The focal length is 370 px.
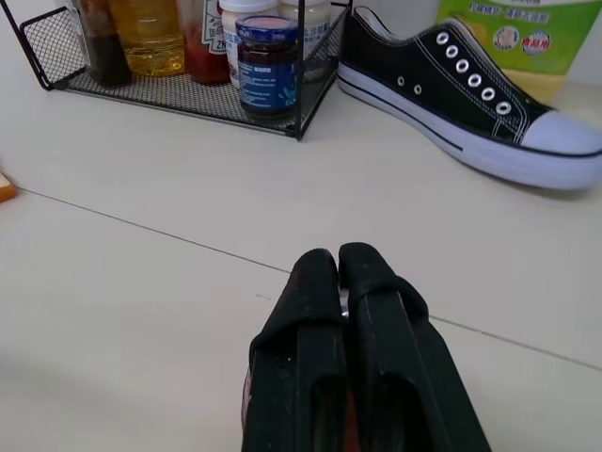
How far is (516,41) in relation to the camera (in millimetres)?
344

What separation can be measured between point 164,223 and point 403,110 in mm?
243

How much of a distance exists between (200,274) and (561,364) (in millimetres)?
213

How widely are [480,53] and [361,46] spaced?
0.374 feet

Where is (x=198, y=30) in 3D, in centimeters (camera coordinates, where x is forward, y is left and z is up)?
(36.6, 9.7, 19.6)

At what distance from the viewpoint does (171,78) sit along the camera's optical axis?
16.50 inches

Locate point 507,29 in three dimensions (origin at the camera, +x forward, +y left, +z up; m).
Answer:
(0.340, -0.196, 0.183)

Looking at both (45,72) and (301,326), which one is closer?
(301,326)

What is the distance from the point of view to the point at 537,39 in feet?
1.105

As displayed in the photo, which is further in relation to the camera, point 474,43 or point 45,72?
point 45,72

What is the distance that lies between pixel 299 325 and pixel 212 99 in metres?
0.367

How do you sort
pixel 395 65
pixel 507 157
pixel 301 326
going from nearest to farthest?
pixel 301 326 < pixel 507 157 < pixel 395 65

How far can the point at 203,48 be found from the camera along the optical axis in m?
0.378

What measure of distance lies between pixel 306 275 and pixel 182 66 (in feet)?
1.347

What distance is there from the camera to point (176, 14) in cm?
37.7

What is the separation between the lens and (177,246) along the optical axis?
25.2 cm

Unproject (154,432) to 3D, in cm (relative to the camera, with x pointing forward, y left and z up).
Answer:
(17.5, 6.7, -9.7)

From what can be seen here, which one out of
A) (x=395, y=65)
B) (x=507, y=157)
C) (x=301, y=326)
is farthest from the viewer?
(x=395, y=65)

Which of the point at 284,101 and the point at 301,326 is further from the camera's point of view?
the point at 284,101

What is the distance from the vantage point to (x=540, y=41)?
338 mm

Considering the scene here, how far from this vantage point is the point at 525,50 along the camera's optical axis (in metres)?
0.345

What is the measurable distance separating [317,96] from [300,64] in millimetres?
102

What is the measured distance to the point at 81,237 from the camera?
0.257 m
